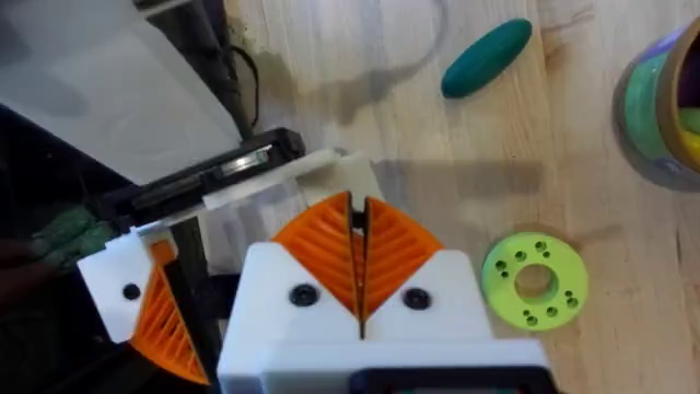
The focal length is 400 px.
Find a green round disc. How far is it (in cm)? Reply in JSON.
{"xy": [536, 311], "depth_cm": 35.9}
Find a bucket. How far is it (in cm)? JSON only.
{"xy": [657, 94], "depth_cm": 27.5}
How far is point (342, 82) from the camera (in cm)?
38.4
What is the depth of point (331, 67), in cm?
38.5
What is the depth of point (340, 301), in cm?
13.5
